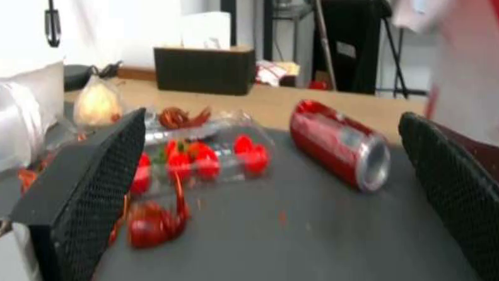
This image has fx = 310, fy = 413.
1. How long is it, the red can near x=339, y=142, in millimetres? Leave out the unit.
147
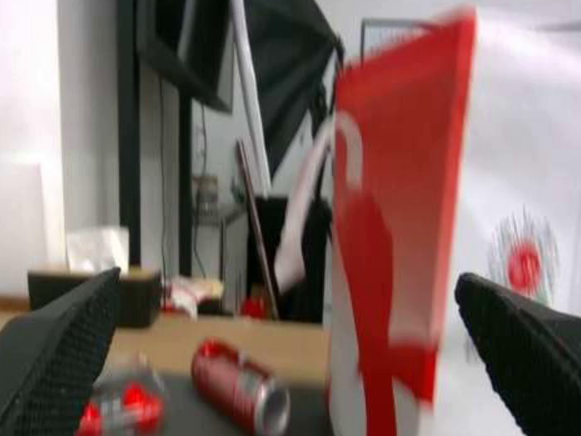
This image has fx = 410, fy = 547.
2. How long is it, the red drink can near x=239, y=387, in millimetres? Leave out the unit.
146
